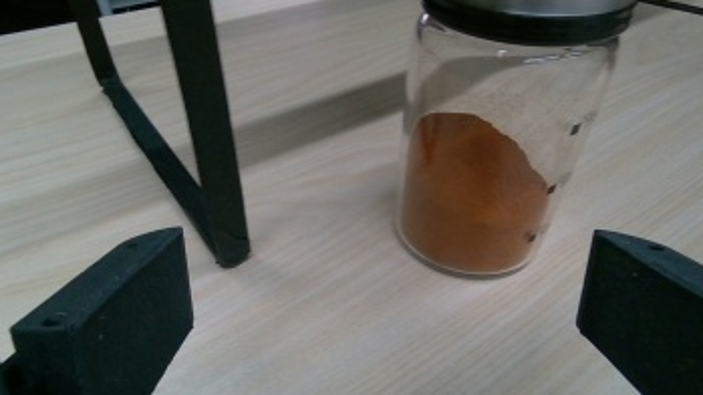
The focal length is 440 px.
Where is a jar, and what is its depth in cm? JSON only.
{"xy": [514, 49], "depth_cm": 14.0}
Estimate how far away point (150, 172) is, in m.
0.248
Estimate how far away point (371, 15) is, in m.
0.452
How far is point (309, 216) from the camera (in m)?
0.222
